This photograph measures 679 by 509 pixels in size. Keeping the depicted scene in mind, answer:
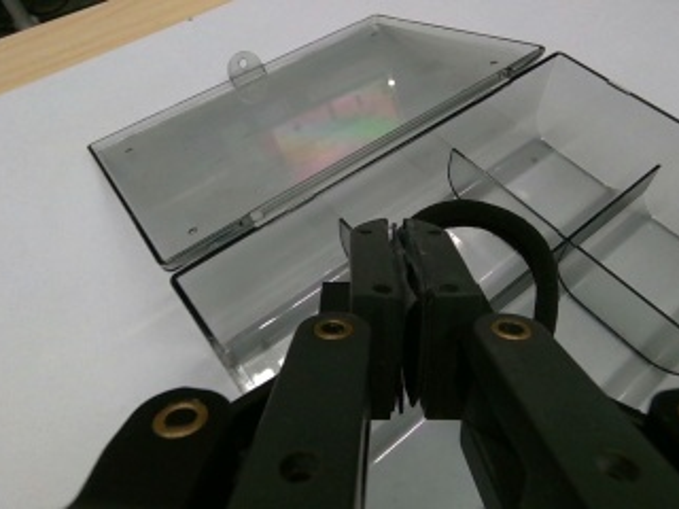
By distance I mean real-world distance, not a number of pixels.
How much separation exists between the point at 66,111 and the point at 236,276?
0.482 feet

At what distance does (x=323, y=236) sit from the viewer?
0.20 metres

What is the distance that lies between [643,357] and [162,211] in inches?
8.10

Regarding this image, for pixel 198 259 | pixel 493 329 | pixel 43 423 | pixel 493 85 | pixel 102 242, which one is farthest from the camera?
pixel 102 242

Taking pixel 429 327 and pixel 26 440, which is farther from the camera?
pixel 26 440

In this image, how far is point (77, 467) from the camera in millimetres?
153

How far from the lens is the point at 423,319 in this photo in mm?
82

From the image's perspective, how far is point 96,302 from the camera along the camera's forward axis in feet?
0.61

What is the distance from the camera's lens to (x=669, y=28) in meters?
0.28

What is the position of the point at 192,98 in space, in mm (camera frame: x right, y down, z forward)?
(-80, -85, 253)

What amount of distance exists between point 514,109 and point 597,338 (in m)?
0.11

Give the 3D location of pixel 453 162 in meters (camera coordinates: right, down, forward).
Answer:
(0.048, -0.039, 0.193)

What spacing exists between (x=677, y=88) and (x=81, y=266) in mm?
316

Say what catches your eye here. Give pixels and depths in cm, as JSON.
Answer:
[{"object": "open lid", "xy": [319, 138], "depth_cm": 23.3}]

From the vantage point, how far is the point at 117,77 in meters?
0.27

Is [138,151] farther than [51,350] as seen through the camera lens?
Yes

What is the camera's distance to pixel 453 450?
0.15 metres

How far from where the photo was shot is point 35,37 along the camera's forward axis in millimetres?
327
